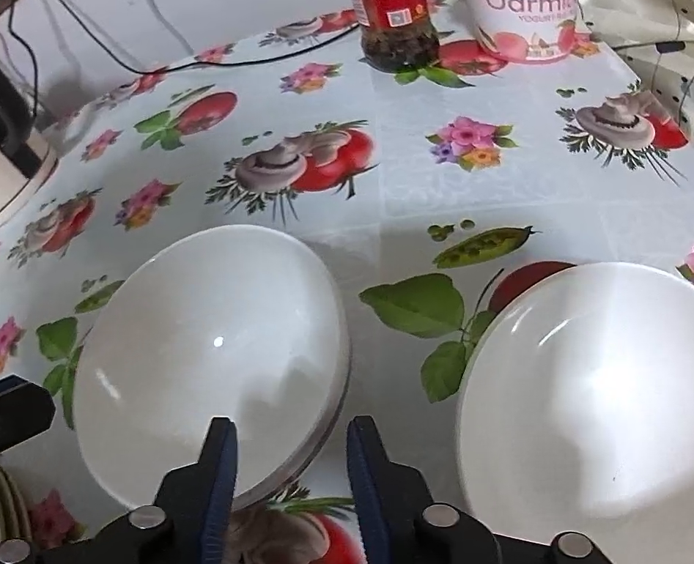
Between the spot at [100, 224] and the spot at [230, 462], which is nearer the lens?
The spot at [230, 462]
Q: distance between the spot at [306, 58] and the spot at [100, 224]?
Roughly 0.247 m
For the spot at [189, 76] and the spot at [101, 506], whose distance to the camera is larger?
The spot at [189, 76]
So how far away from us is the spot at [495, 381] in this picture?
Roughly 0.130 m
From where this photo was taken, how far away is the spot at [306, 58]?
Roughly 0.400 m
Compute the depth of the spot at [470, 346] in camera coordinates.
Roughly 0.197 m
